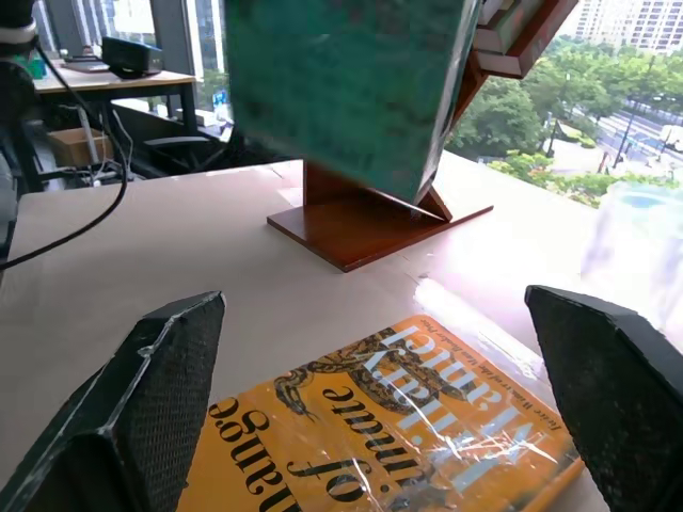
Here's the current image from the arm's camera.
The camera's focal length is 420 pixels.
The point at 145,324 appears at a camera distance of 77 mm.
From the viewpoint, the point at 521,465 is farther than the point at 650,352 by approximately 152 mm.
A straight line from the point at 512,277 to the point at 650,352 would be 370 mm long.
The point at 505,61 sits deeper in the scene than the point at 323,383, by 143 mm.
